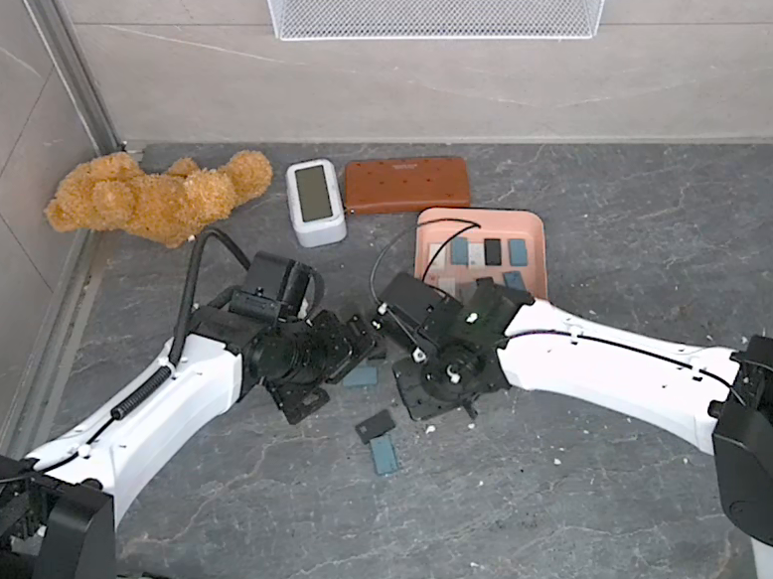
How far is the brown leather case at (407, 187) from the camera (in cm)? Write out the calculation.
Endpoints: (343, 187), (471, 187)
Actual size ≈ 20.3 cm
Apparent size = 471 - 343 = 128 px
Focal length ≈ 720 px
Distance = focal length × actual size / apparent size = 720 × 20.3 / 128 = 114.2 cm
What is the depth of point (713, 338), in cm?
100.8
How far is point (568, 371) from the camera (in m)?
0.56
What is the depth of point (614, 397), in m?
0.55
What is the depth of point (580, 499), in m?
0.87
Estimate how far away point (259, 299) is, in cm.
69.4
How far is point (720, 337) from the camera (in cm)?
100.7
